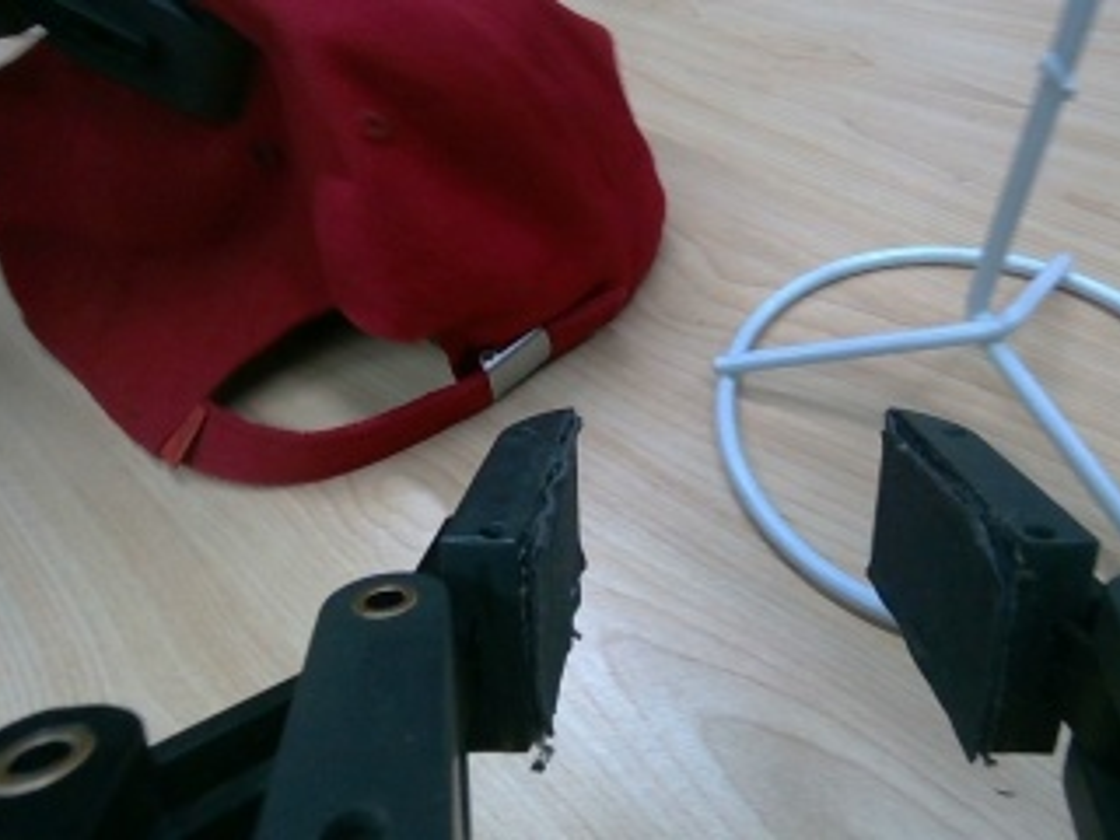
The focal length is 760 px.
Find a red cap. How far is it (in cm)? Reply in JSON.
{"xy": [421, 194], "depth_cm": 17.9}
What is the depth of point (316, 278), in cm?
19.9
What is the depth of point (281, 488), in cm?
20.1
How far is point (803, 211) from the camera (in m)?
0.265
